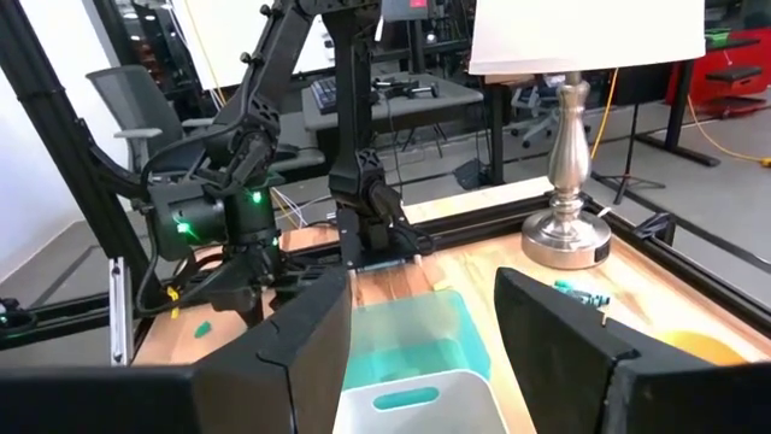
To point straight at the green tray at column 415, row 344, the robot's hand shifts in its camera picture down.
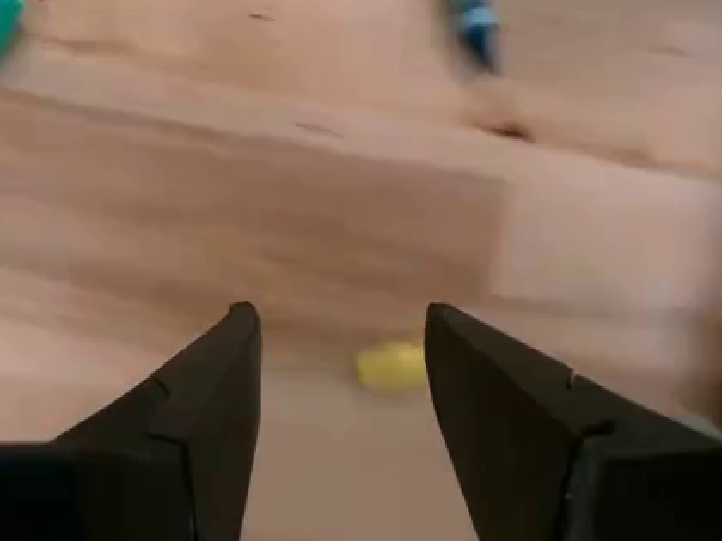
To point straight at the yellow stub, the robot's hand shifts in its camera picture down.
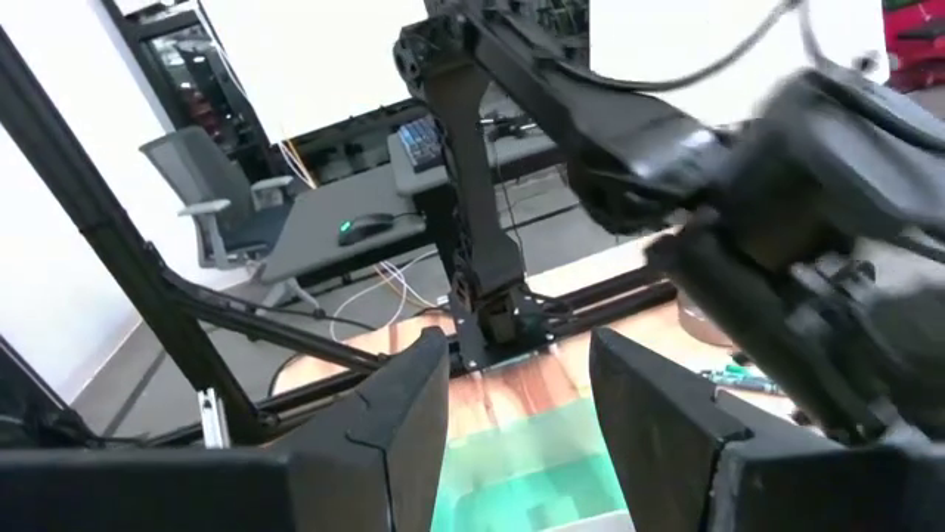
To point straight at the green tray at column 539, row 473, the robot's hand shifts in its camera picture down.
